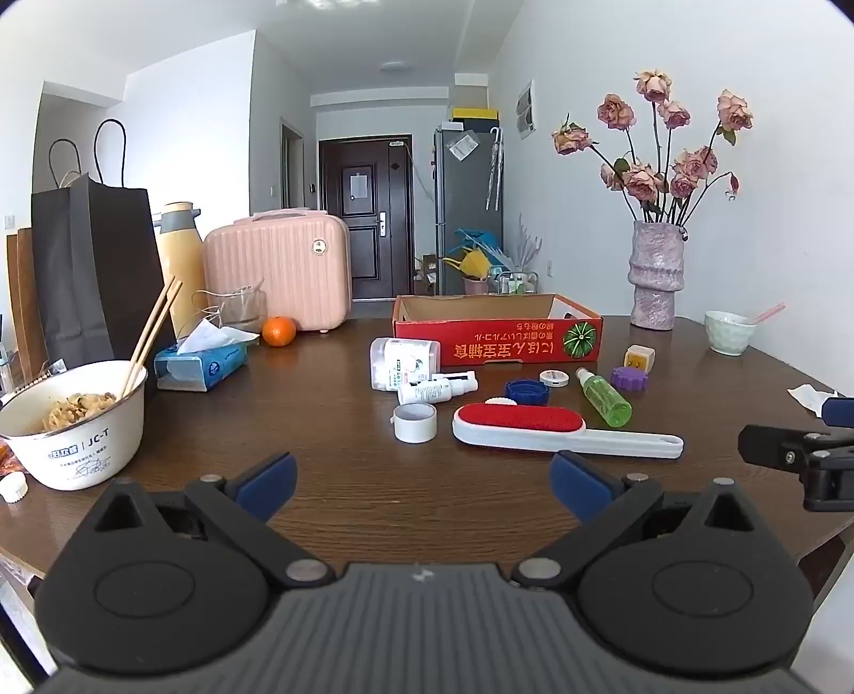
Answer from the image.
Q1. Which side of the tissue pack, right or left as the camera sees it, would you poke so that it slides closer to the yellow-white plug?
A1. Left.

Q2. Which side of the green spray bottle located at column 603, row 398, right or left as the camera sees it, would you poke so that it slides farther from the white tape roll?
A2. Left.

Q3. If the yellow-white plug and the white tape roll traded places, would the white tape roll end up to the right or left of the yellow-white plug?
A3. Right.

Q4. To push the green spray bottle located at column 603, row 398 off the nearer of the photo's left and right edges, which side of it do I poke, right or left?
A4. Left.

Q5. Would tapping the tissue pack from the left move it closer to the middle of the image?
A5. Yes.

